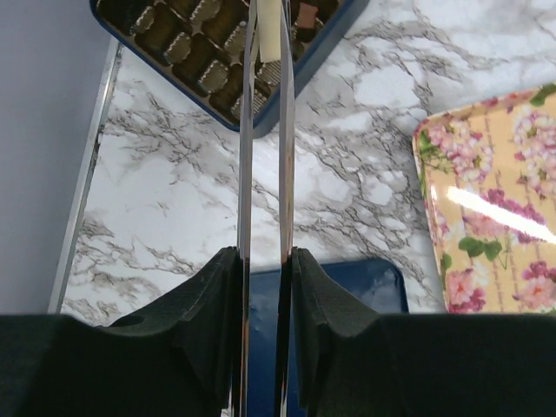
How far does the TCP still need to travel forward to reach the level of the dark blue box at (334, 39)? The dark blue box at (334, 39) is 22.4 centimetres ahead.
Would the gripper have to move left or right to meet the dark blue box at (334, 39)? Right, that's it.
